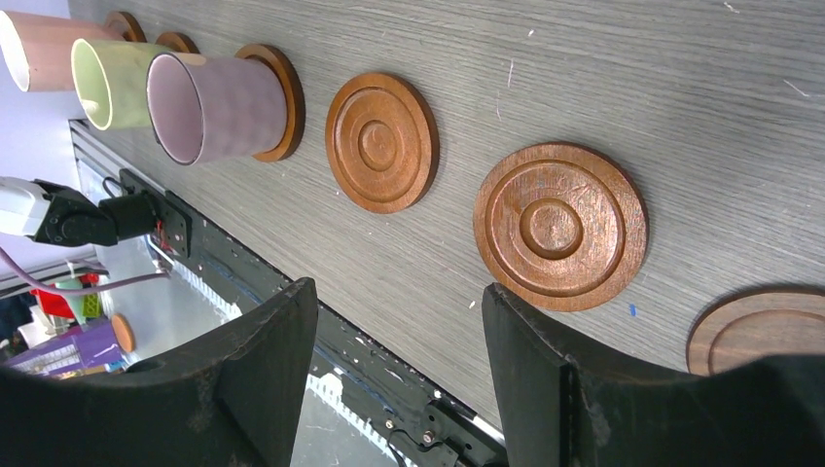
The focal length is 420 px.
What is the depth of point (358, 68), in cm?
33.4
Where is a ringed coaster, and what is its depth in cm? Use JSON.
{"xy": [262, 53], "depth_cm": 37.9}
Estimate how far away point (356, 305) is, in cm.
41.8
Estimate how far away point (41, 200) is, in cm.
49.0
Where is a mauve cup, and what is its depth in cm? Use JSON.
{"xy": [216, 97], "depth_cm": 32.4}
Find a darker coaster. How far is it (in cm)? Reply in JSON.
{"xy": [559, 221], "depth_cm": 26.4}
